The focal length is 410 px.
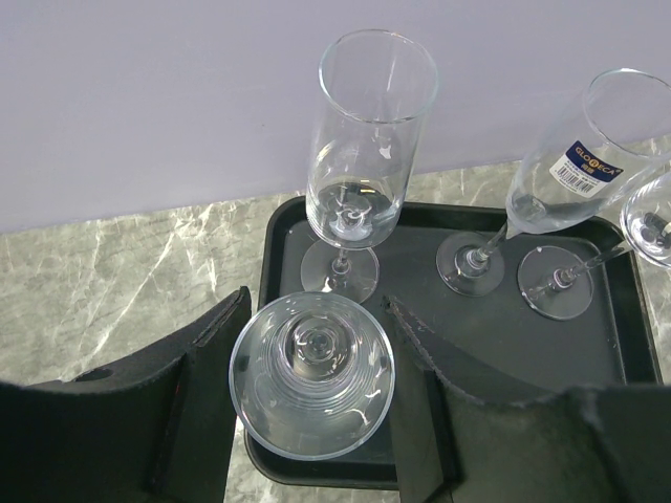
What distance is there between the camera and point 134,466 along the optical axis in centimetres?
6.1

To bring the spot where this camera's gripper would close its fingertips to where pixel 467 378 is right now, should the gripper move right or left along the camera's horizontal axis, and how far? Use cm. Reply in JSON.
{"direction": "right", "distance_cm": 3.0}

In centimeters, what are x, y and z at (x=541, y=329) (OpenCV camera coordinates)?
(19.1, 6.9, 37.5)

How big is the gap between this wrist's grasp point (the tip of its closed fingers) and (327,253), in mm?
237

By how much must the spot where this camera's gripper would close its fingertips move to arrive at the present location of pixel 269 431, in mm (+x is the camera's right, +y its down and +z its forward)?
(-13, 33, -31)

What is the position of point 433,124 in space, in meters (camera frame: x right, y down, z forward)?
(0.086, -0.113, 0.356)

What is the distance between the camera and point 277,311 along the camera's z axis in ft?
0.431

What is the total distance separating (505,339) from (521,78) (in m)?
0.222

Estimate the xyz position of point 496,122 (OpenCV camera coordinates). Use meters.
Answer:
(0.147, -0.120, 0.369)

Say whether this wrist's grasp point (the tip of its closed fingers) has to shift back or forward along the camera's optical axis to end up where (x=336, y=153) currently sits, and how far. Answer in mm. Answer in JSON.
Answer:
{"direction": "forward", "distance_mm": 40}

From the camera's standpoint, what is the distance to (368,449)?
0.332 m

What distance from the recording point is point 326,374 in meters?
0.123

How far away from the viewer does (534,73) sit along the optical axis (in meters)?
0.320

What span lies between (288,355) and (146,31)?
8.13 inches

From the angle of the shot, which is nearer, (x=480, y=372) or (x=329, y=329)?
(x=480, y=372)

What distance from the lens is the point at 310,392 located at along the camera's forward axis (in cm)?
12.1

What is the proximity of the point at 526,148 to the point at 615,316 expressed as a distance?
18.5 cm

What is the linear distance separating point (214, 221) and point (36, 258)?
0.542ft

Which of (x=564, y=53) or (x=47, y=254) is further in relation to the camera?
(x=47, y=254)

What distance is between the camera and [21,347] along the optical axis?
1.142 feet

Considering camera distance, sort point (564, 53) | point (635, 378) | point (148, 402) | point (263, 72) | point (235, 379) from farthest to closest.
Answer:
point (635, 378), point (564, 53), point (263, 72), point (235, 379), point (148, 402)

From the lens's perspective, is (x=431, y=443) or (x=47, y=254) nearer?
(x=431, y=443)

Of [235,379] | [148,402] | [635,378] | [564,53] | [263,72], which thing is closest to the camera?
[148,402]

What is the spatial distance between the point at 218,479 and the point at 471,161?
39.7 cm

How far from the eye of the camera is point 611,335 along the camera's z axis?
0.376 m

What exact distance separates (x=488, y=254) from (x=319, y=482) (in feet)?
0.779

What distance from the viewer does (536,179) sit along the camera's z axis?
0.231 m
